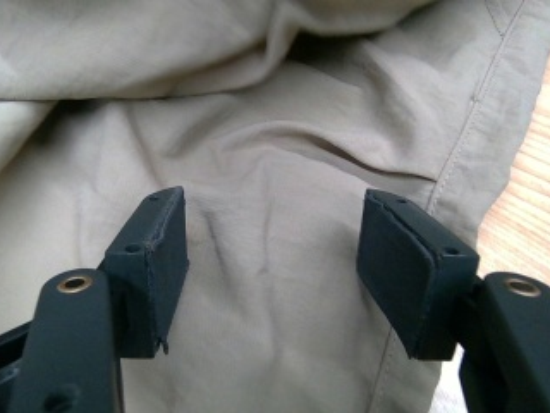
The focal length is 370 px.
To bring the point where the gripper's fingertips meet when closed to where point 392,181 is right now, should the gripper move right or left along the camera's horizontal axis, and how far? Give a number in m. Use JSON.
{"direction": "right", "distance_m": 0.037}

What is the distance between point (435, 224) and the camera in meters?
0.083

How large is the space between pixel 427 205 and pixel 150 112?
104 mm

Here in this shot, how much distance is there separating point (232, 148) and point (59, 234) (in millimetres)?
65

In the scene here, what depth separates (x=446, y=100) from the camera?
13.8 cm

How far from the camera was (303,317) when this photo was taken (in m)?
0.099

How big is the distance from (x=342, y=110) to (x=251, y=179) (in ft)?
0.149

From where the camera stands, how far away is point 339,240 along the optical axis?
0.109 meters

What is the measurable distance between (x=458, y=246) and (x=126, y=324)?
0.218 ft

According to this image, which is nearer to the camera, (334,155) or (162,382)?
(162,382)

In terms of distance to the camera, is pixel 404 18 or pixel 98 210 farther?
pixel 404 18

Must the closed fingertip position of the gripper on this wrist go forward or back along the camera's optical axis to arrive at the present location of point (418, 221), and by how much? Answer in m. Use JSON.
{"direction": "back", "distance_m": 0.028}

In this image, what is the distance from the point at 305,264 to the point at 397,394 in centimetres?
3.8

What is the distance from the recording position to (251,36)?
137 millimetres

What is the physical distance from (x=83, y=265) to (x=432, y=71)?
0.473 feet

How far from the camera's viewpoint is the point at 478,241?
119 mm

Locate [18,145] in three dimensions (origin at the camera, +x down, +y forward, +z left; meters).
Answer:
(-0.022, 0.124, 0.090)

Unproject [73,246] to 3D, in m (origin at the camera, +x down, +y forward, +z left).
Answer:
(0.013, 0.111, 0.063)

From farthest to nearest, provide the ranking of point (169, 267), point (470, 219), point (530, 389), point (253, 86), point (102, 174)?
point (253, 86), point (102, 174), point (470, 219), point (169, 267), point (530, 389)

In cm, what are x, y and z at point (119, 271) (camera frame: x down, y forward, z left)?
(1.2, 7.0, 3.0)

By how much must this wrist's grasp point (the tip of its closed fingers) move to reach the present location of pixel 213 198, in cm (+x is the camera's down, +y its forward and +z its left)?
(-0.9, 0.8, 1.9)

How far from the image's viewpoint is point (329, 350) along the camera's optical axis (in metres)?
0.096

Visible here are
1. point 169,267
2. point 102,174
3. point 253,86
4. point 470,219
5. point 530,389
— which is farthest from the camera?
point 253,86

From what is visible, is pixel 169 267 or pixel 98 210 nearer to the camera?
pixel 169 267

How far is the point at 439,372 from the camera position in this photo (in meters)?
0.091

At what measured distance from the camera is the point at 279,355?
95 mm

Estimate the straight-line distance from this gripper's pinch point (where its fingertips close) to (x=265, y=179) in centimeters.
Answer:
2.0
